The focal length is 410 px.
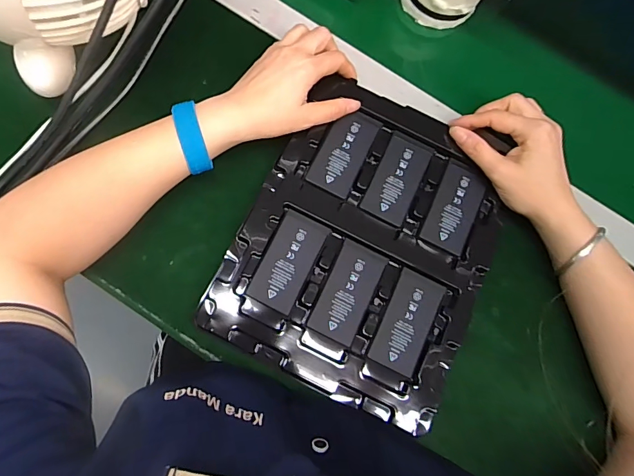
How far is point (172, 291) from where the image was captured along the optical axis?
0.351m

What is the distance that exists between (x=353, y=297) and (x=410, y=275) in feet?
0.185

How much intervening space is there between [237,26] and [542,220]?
34.5 cm

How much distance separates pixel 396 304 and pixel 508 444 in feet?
0.494

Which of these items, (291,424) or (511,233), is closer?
(291,424)

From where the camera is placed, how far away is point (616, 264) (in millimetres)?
374

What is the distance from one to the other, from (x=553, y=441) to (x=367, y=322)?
0.185m

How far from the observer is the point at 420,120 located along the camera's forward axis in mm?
412

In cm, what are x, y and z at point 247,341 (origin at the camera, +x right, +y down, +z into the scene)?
(-6.1, 9.0, 34.9)

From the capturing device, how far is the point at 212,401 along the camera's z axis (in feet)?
0.886

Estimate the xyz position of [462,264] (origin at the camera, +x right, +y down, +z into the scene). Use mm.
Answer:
(132, 24, 389)

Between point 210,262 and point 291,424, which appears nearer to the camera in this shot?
point 291,424

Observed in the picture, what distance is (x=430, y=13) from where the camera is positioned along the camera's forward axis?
0.431 m

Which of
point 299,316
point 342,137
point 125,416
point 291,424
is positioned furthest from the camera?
point 342,137

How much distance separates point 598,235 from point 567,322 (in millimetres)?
89

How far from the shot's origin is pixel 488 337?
39.9 cm

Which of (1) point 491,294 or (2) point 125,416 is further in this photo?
(1) point 491,294

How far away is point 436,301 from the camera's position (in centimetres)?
37.9

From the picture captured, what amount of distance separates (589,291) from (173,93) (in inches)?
16.53

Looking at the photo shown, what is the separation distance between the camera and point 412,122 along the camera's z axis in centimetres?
40.9

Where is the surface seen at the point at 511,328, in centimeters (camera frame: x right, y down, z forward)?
(18.0, 8.5, 40.0)

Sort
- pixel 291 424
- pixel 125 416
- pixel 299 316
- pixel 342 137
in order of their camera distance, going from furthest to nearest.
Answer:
pixel 342 137
pixel 299 316
pixel 291 424
pixel 125 416

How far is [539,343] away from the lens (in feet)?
1.322
